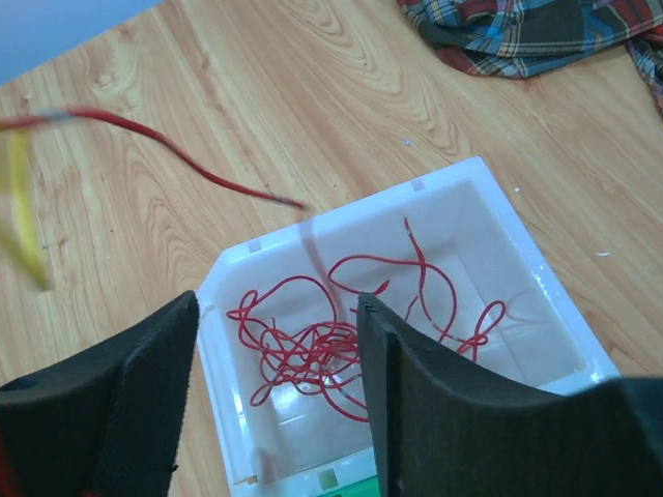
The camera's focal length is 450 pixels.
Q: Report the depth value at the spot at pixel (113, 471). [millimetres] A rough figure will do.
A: 76 millimeters
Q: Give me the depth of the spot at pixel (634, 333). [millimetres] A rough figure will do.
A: 265 millimeters
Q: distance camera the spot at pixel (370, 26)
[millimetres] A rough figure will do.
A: 387 millimeters
